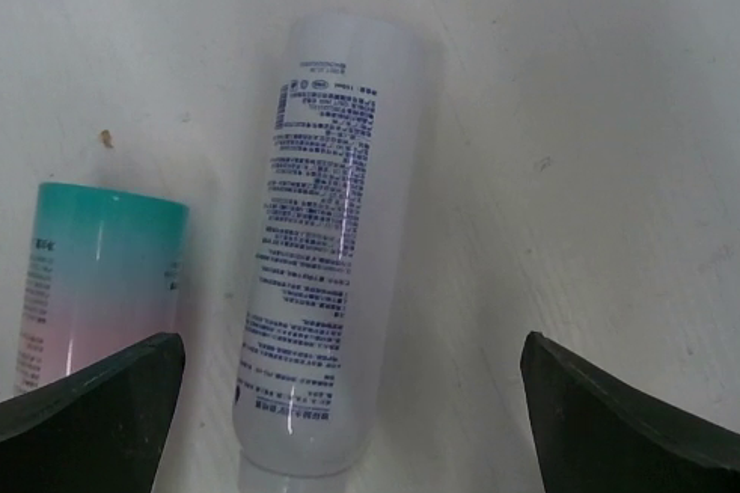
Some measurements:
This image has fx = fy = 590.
what length is the white printed tube at 350,100
Roughly is fine.
about 129 mm
Does the white printed tube at 350,100 have a width larger than 70 mm? True or false?
false
What distance is the white printed tube at 350,100 from the camera at? Roughly is fine.
about 160 mm
